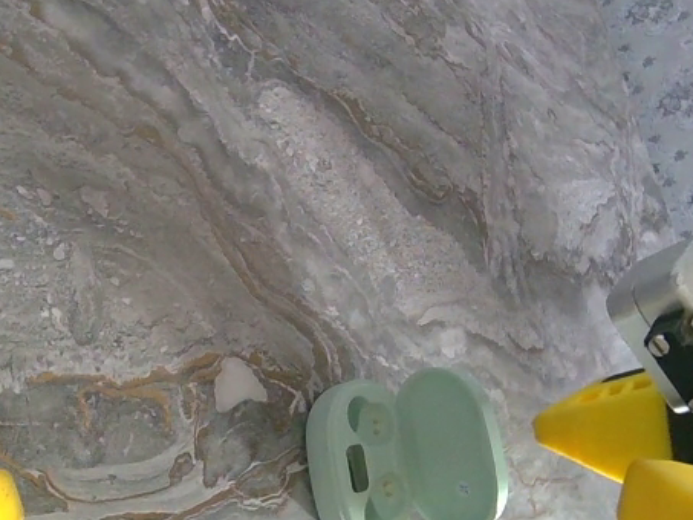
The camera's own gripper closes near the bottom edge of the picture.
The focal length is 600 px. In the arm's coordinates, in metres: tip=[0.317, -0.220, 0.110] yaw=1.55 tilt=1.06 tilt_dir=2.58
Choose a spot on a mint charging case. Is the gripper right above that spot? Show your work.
Mint charging case: at (419, 448)
Spot straight below the gripper: (71, 507)
Offset right in the picture ≈ 0.115 m
Offset up in the picture ≈ 0.022 m
Picture right, in the arm's axes = (cos(yaw), sin(yaw)) = (cos(1.55), sin(1.55)) = (0.021, 1.000)
Picture up, in the arm's axes = (-sin(yaw), cos(yaw)) = (-1.000, 0.021)
Move = offset right × picture right + offset up × picture up = 0.115 × (0.021, 1.000) + 0.022 × (-1.000, 0.021) = (-0.020, 0.115) m
New position = tip + move = (0.317, -0.220) + (-0.020, 0.115) = (0.297, -0.105) m
Distance to move = √((-0.020)² + 0.115²) = 0.117 m
Lined up (within 0.02 m)? 0.117 ≥ 0.02, so no
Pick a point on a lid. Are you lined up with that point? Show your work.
Lid: at (455, 464)
Spot straight below the gripper: (71, 507)
Offset right in the picture ≈ 0.116 m
Offset up in the picture ≈ 0.015 m
Picture right, in the arm's axes = (cos(yaw), sin(yaw)) = (cos(1.55), sin(1.55)) = (0.021, 1.000)
Picture up, in the arm's axes = (-sin(yaw), cos(yaw)) = (-1.000, 0.021)
Move = offset right × picture right + offset up × picture up = 0.116 × (0.021, 1.000) + 0.015 × (-1.000, 0.021) = (-0.013, 0.116) m
New position = tip + move = (0.317, -0.220) + (-0.013, 0.116) = (0.304, -0.104) m
Distance to move = √((-0.013)² + 0.116²) = 0.117 m
Lined up (within 0.02 m)? 0.117 ≥ 0.02, so no
